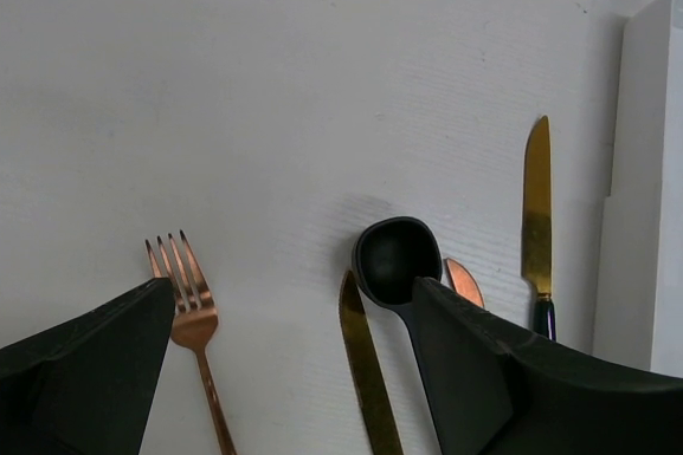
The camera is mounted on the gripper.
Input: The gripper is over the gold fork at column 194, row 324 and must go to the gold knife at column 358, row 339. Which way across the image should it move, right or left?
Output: Right
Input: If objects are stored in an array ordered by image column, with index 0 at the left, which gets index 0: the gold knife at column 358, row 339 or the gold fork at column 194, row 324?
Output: The gold fork
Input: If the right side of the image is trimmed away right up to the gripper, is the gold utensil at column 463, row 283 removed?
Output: Yes
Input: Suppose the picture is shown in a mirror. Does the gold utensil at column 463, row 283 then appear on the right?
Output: No
